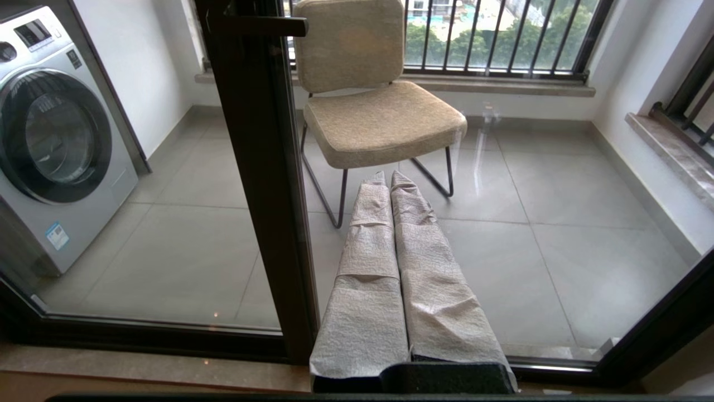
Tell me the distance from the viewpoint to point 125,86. 1.55 m.
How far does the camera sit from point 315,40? 1.46 m.
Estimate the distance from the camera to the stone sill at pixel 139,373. 1.09 m.
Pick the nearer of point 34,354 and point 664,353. Point 664,353.
